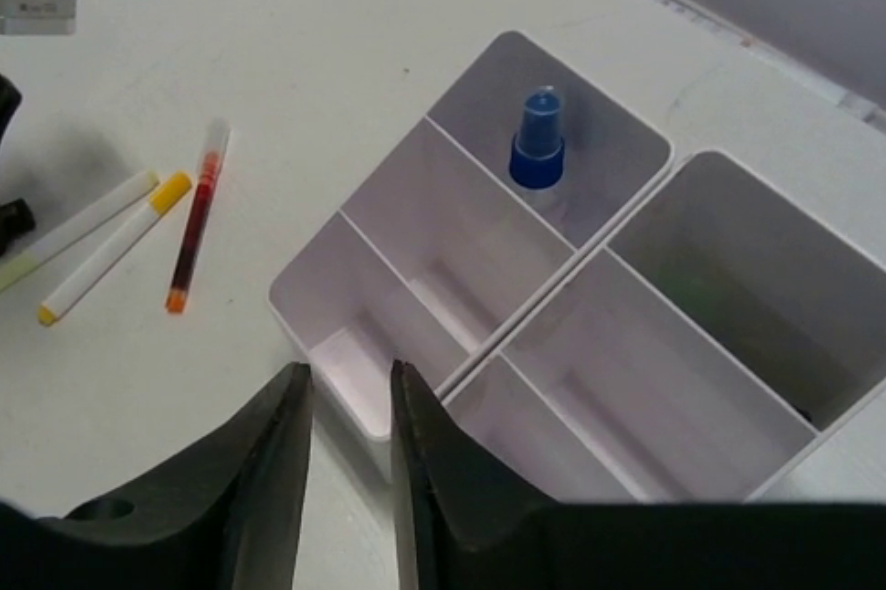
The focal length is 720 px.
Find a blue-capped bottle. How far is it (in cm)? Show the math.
Location: (536, 148)
Edge pixels: (510, 157), (563, 157)
Apparent span = 563 − 510 = 53 px
Actual span ≈ 2.1 cm
Depth = focal length × actual span / apparent span = 720 × 2.1 / 53 = 28.5 cm
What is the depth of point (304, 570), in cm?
32.7
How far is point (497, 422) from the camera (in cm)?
31.8
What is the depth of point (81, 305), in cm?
41.7
